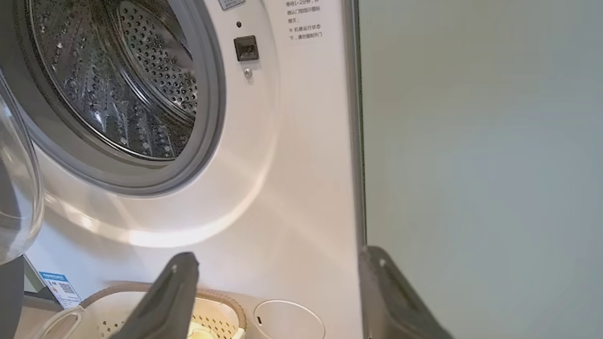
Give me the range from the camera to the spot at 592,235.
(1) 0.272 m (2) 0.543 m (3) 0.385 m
(3)
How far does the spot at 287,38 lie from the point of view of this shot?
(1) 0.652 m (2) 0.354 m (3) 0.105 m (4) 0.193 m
(2)
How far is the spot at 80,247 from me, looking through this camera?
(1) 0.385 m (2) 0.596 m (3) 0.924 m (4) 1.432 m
(2)
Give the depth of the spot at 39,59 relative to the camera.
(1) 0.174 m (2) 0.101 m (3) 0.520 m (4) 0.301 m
(3)
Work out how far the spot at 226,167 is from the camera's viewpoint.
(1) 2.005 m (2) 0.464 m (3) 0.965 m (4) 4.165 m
(2)
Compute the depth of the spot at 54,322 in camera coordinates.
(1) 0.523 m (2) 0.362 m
(1)
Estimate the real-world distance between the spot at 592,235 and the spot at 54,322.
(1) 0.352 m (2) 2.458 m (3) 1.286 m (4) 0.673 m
(4)
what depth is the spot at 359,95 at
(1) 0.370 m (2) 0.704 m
(1)
